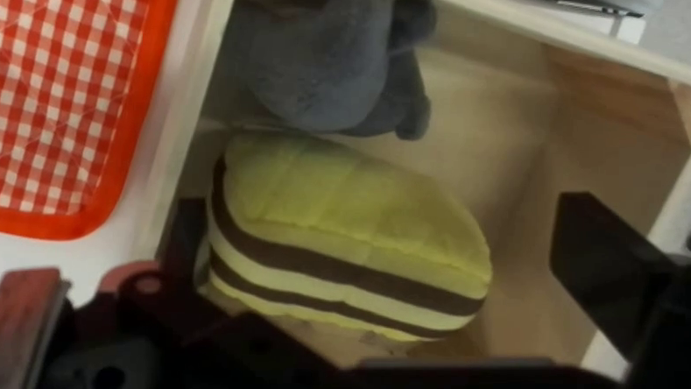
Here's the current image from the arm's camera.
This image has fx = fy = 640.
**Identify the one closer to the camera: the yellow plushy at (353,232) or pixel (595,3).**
The yellow plushy at (353,232).

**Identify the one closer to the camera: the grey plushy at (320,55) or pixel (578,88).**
The grey plushy at (320,55).

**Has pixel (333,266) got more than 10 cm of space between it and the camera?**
Yes.

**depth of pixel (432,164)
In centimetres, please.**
22.7 cm.

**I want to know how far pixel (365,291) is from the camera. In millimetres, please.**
179 mm.

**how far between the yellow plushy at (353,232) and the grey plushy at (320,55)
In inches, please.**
1.9 in.

